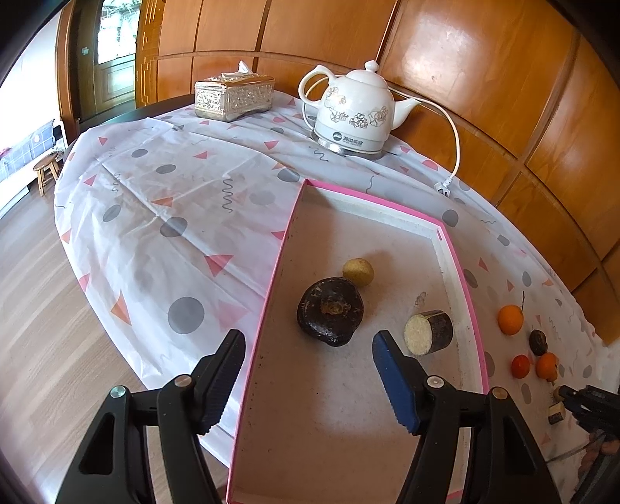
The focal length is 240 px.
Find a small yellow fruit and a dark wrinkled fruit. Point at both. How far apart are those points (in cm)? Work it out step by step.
Small yellow fruit: at (358, 270), depth ≈ 19.7 cm
Dark wrinkled fruit: at (330, 310), depth ≈ 16.3 cm
Offset across the image ≈ 3.9 cm
Depth offset = 19.7 - 16.3 = 3.4 cm
Distance = sqrt(offset across the image^2 + depth offset^2) = sqrt(3.9^2 + 3.4^2) = 5.2 cm
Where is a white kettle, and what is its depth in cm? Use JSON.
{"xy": [358, 113], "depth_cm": 33.9}
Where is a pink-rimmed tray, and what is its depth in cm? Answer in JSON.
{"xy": [319, 433], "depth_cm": 12.9}
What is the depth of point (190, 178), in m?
0.272
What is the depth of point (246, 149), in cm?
32.4
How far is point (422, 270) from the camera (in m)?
0.246
